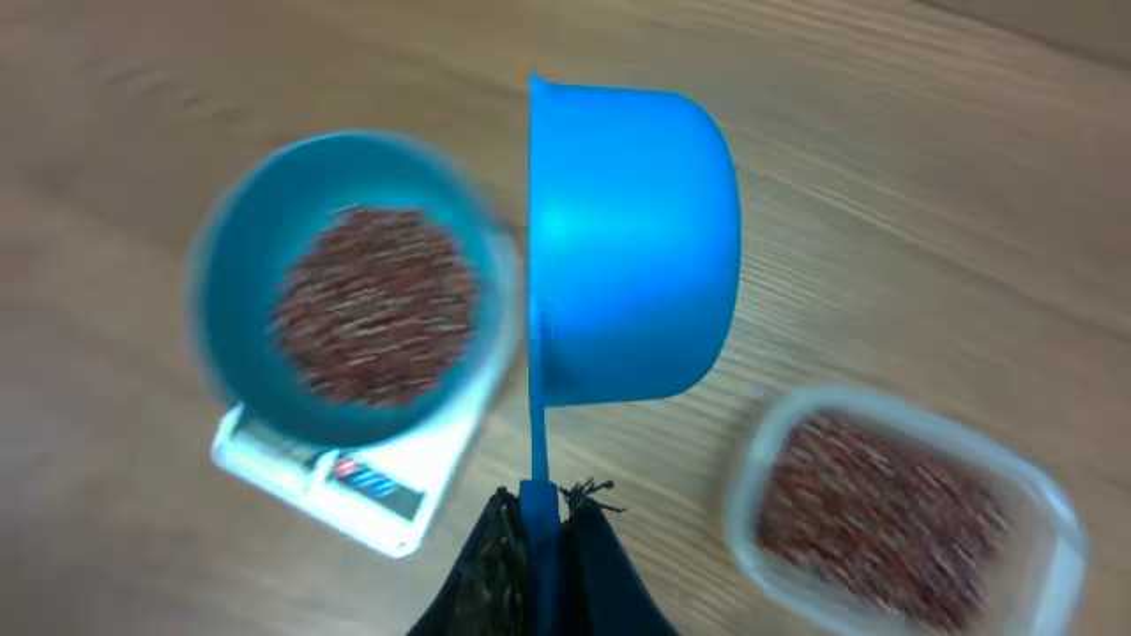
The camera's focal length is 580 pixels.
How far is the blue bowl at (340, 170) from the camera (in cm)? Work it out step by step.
Actual size ~ 16.6 cm
Edge pixels: (324, 136), (366, 444)
Apparent size = sqrt((366 - 324)**2 + (444 - 136)**2) = 311 px
Distance from the camera = focal length * actual size / apparent size = 580 * 16.6 / 311 = 31.0 cm
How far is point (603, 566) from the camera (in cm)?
6.7
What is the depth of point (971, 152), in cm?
37.5
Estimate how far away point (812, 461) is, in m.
0.326
